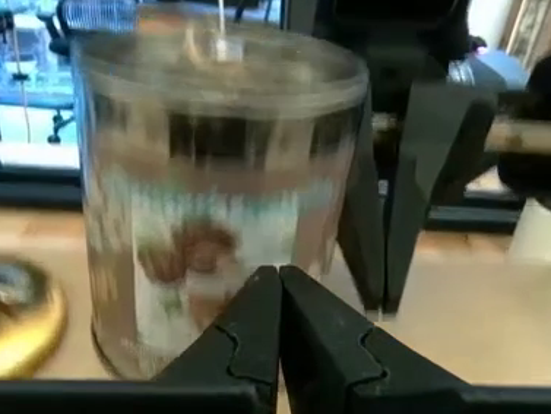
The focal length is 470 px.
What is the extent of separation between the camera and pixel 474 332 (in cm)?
17.9

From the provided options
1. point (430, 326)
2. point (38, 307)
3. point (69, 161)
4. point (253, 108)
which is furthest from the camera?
point (69, 161)

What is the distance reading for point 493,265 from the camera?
0.728ft

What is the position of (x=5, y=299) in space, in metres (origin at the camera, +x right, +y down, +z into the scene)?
(-0.085, 0.029, 0.141)

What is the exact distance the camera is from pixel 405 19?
0.181 metres

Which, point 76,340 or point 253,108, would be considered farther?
point 76,340

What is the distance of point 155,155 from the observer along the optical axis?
93 millimetres

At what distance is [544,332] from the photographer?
18.6cm

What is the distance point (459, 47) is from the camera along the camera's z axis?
0.188 metres

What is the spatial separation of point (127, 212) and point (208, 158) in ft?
0.076

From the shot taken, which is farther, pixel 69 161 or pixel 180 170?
pixel 69 161

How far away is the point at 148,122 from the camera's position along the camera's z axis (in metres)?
0.090

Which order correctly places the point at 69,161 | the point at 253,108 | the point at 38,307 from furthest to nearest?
1. the point at 69,161
2. the point at 38,307
3. the point at 253,108

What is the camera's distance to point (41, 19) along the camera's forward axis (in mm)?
2696

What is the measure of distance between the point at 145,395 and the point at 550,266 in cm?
23.8

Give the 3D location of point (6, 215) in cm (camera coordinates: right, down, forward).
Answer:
(-27.7, 0.9, 46.0)

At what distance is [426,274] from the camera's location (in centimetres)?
20.8

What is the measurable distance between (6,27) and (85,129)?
6.976 ft

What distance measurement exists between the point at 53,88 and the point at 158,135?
317.6cm

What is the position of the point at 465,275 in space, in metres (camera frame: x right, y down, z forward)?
(0.081, 0.029, 0.211)

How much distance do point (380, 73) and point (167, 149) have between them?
116 mm

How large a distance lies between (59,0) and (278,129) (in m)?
3.273

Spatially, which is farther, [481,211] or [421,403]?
[481,211]
